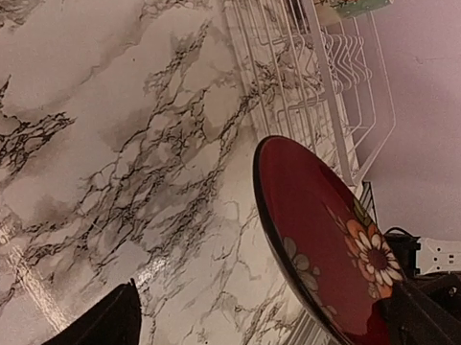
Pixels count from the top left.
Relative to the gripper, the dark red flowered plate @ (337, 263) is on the right.
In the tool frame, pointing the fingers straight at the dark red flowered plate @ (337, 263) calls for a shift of 4 cm right and 5 cm down.
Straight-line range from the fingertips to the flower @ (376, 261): 14 cm.
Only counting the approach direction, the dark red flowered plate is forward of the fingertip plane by 6 cm.
